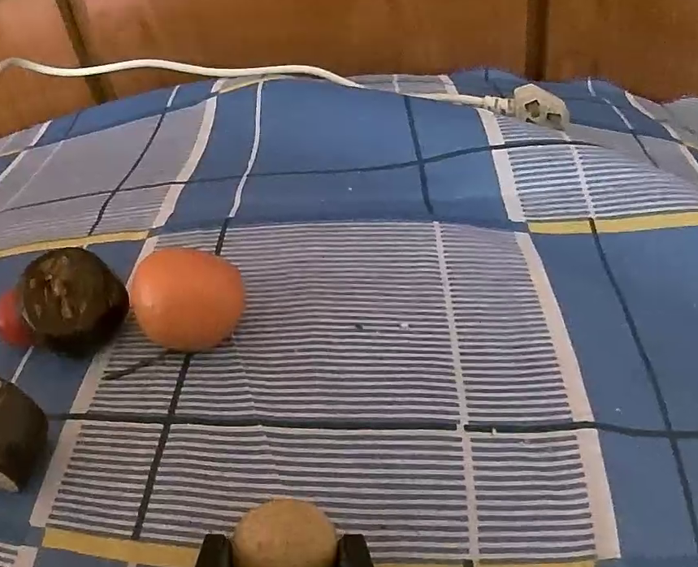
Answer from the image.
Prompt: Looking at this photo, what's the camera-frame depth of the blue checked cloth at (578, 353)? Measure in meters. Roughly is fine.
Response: 0.17 m

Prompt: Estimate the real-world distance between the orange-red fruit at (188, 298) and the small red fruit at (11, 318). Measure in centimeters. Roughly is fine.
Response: 9 cm

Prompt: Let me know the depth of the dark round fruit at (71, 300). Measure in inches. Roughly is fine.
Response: 7 in

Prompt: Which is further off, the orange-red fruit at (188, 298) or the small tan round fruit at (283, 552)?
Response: the orange-red fruit

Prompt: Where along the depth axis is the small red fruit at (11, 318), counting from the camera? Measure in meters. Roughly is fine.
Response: 0.17 m

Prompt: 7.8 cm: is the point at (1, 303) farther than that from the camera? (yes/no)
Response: yes

